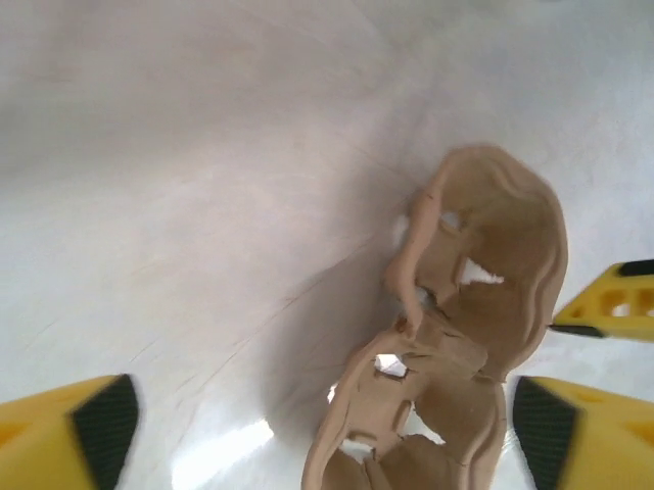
Q: Camera-to-spot at pixel <214, 320> range? Roughly is fine.
A: about 20cm
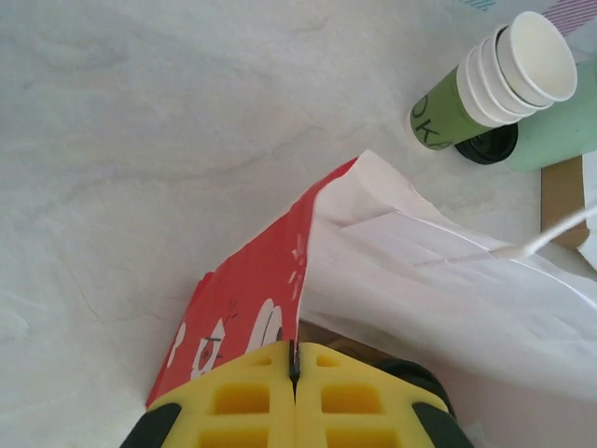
Q: Camera-to-spot at pixel <149, 184> range? Roughly is fine.
A: about 32cm
